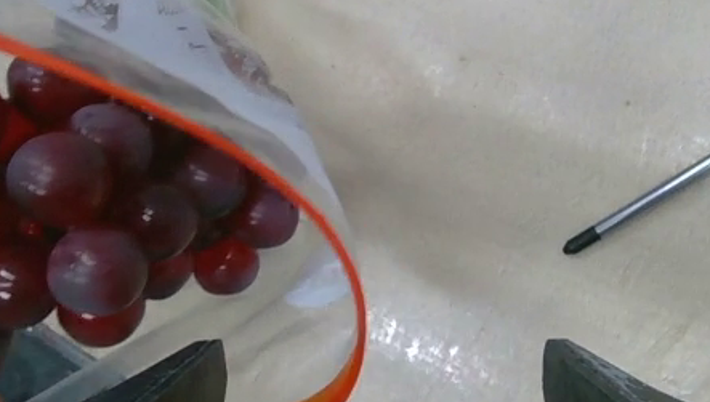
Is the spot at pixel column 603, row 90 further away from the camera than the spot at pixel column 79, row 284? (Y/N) Y
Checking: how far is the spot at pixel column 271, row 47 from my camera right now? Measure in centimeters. 32.9 cm
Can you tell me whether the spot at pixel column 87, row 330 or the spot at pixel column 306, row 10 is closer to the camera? the spot at pixel column 87, row 330
